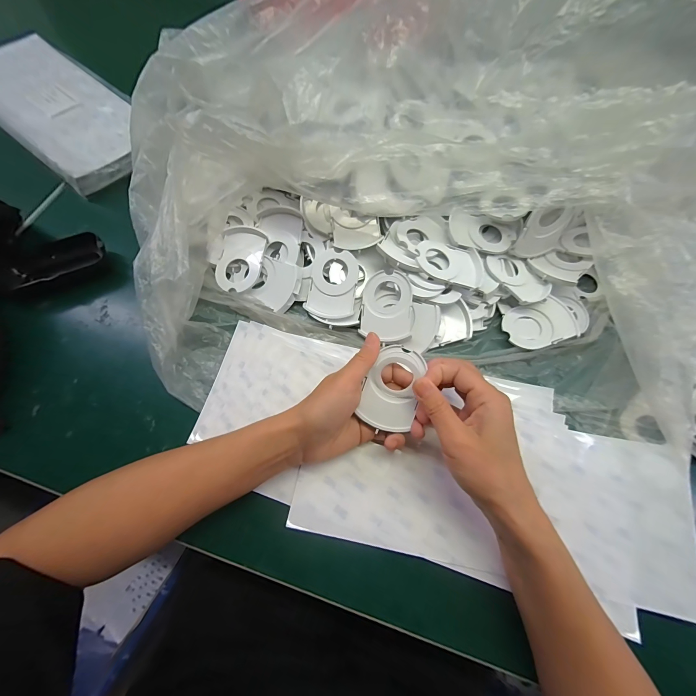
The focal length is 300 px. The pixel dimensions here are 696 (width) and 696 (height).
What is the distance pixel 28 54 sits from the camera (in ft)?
1.470

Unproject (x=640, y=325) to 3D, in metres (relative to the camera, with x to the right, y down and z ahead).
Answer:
(0.277, -0.021, 0.283)

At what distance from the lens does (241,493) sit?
0.257m

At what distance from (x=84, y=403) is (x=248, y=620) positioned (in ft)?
0.932

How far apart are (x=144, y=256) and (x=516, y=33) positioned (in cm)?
45.6

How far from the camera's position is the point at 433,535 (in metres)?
0.266

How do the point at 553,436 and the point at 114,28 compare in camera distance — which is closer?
the point at 553,436

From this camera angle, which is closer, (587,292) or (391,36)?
(391,36)

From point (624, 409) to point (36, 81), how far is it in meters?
0.871

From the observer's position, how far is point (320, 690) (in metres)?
0.287

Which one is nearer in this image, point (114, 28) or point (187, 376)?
point (187, 376)

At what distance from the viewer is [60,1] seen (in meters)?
1.096

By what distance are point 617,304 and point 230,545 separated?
428mm

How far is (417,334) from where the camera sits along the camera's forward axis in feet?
1.078

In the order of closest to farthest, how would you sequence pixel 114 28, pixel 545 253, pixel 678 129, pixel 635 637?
pixel 635 637, pixel 678 129, pixel 545 253, pixel 114 28

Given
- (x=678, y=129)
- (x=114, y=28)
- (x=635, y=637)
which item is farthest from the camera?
(x=114, y=28)

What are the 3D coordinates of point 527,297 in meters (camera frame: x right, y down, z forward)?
(0.202, -0.056, 0.335)

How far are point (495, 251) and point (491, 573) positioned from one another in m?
0.325

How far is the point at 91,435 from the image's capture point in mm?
294

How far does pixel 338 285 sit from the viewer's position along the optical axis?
34.3 centimetres

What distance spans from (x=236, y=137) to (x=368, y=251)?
0.170 meters

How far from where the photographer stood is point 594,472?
28.7cm

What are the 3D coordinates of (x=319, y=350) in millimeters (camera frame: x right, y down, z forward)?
(-32, 3, 332)
